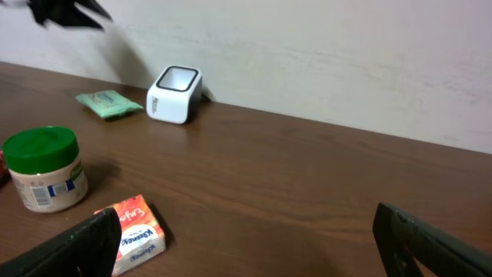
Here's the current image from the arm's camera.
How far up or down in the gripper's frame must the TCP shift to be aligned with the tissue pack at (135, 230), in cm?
It's 11 centimetres down in the gripper's frame.
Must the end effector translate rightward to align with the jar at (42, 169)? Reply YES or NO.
NO
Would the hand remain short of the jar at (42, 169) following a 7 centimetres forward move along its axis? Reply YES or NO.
YES
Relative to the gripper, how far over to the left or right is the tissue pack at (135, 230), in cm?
It's 11 centimetres to the left.
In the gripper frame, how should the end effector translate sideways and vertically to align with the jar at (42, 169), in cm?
Shift 21 centimetres to the left and 6 centimetres down.
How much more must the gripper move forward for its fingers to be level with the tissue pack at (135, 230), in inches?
Still 4 inches.
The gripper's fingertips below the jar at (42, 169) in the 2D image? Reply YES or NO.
YES.
